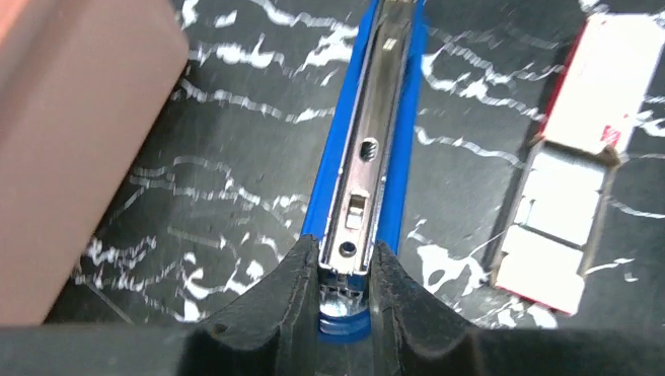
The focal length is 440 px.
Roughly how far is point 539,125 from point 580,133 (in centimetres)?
2.5

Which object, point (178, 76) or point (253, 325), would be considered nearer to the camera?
point (253, 325)

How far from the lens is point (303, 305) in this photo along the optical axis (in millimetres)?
108

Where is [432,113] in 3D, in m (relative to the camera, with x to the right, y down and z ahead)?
(0.049, -0.037, 0.213)

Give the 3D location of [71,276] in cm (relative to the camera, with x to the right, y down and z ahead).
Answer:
(-12.0, 4.1, 20.6)

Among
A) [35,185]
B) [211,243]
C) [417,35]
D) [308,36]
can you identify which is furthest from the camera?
[308,36]

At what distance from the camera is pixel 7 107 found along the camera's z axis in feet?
0.404

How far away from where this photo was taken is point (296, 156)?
0.695ft

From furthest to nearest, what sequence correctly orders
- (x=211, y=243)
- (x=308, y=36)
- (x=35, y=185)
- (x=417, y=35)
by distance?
(x=308, y=36)
(x=211, y=243)
(x=417, y=35)
(x=35, y=185)

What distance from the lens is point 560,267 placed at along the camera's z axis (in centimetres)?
18.2

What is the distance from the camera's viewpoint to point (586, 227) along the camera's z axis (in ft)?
0.607

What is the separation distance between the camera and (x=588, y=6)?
0.220m

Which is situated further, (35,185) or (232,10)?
(232,10)

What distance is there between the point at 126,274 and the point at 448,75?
0.180m

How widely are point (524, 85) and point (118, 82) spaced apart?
18.2 centimetres

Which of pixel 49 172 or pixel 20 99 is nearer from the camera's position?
pixel 20 99

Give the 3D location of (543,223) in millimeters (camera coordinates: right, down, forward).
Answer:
(93, 15, 187)

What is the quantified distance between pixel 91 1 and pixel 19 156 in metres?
0.052

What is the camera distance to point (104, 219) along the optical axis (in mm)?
211

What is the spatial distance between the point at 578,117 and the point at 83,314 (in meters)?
0.238

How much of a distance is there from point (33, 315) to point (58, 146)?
0.079 meters

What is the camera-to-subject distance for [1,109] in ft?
0.398

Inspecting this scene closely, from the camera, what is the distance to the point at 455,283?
0.194 m
